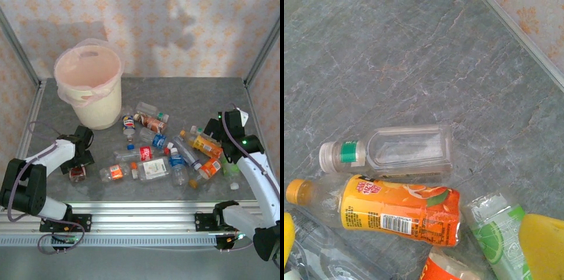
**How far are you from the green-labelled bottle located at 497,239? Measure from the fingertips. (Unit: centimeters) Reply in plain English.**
The Euclidean distance from the gripper fingertips to the green-labelled bottle located at 497,239 is 16.4 cm.

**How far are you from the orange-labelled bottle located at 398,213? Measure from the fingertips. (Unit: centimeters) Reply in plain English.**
The Euclidean distance from the gripper fingertips to the orange-labelled bottle located at 398,213 is 14.6 cm.

